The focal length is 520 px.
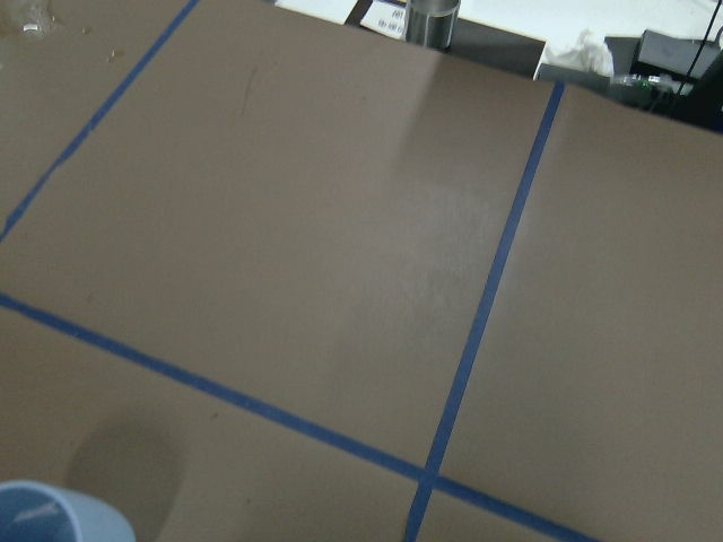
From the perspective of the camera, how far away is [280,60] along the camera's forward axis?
528mm

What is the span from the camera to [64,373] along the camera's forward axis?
0.390m

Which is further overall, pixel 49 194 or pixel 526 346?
pixel 49 194

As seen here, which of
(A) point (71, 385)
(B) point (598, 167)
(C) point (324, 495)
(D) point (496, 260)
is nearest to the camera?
(C) point (324, 495)

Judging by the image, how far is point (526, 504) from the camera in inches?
14.11

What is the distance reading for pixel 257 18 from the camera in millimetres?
553

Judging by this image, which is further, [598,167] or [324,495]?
[598,167]

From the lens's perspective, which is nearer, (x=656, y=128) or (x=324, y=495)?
(x=324, y=495)

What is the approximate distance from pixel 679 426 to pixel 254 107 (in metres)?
0.448

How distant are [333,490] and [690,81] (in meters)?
0.618

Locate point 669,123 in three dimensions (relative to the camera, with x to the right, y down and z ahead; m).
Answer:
(0.294, -0.140, 0.501)

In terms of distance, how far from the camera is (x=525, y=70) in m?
0.568

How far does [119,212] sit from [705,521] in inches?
19.93

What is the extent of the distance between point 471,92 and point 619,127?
0.473 feet

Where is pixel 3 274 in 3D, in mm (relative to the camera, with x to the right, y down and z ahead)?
(-292, 5, 423)

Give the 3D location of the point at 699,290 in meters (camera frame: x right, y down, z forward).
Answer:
(0.278, 0.018, 0.429)

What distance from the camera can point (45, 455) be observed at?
36.5 centimetres

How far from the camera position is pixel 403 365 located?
39.8 cm

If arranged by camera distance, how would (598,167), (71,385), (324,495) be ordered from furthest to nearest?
1. (598,167)
2. (71,385)
3. (324,495)

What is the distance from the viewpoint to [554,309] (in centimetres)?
42.0

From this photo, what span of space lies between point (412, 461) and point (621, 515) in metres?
0.146

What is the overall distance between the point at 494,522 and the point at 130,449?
0.843ft

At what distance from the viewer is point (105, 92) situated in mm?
508
